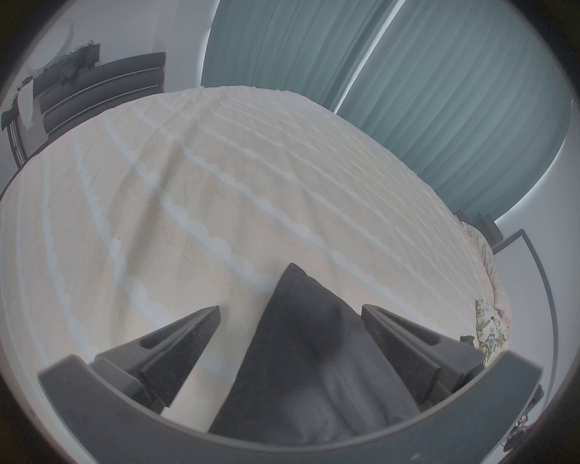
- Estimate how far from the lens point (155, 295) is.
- Approximately 96 millimetres.
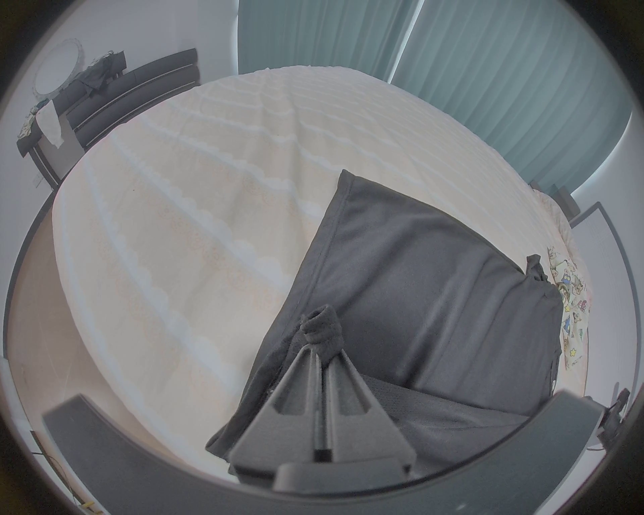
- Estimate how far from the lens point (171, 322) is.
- Approximately 101 millimetres.
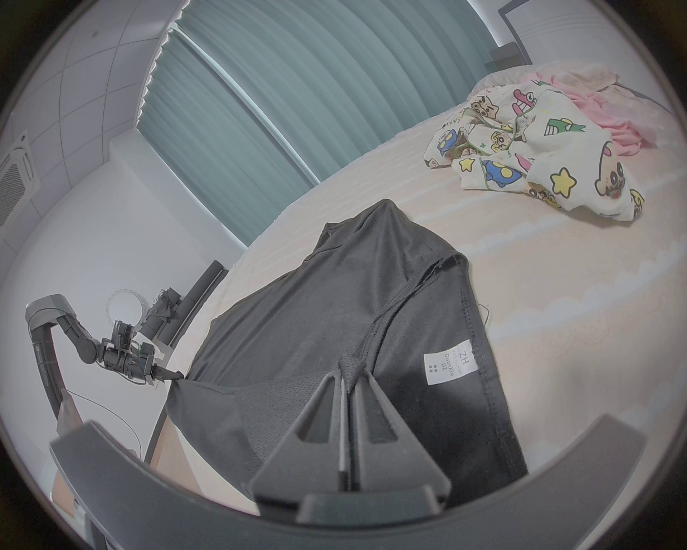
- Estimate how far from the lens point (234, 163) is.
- Approximately 1552 millimetres.
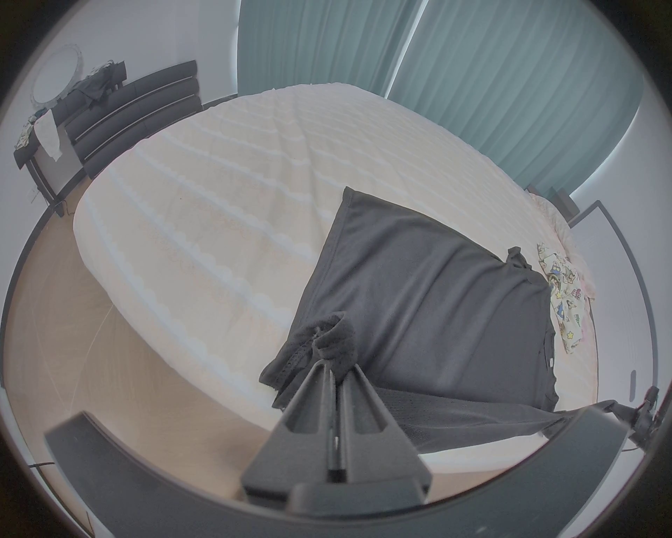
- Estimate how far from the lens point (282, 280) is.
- Approximately 197 millimetres.
